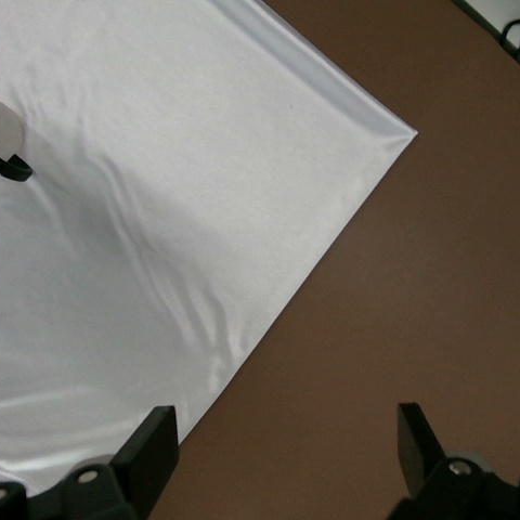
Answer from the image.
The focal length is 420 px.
To point right at the cloth at pixel (203, 152), the image-frame shift for the gripper is up.
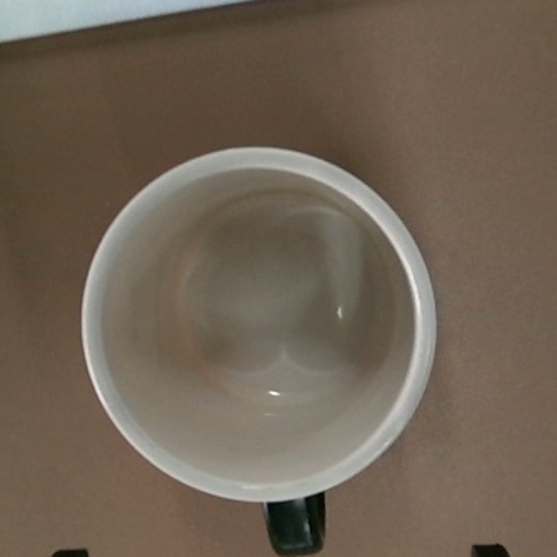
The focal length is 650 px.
To point right at the cup, the image-frame shift for the gripper is up.
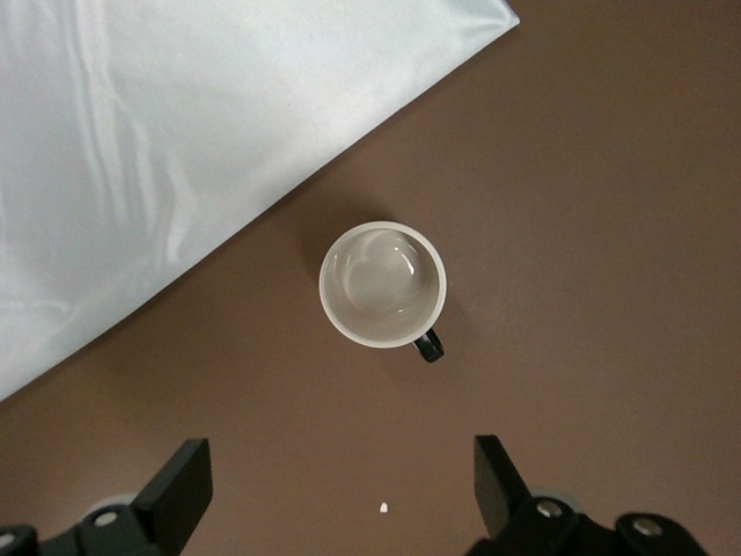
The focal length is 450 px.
To point right at the cup, the image-frame shift for the gripper is up.
